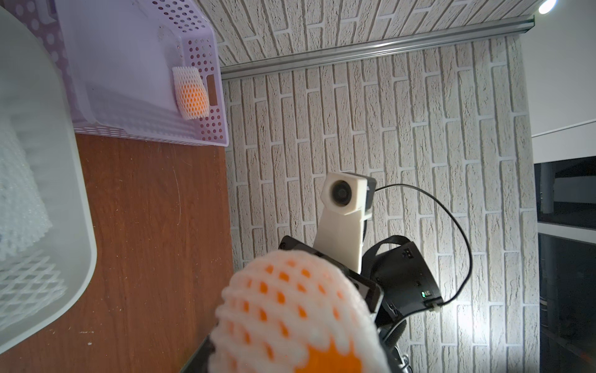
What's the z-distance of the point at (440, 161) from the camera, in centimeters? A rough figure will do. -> 64 cm
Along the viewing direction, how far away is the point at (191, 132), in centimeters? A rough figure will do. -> 49 cm
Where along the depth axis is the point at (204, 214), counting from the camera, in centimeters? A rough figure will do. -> 54 cm
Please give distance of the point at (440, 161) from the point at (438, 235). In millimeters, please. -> 213 mm
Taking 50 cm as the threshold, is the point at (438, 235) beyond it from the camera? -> yes
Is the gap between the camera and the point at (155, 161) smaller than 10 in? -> no
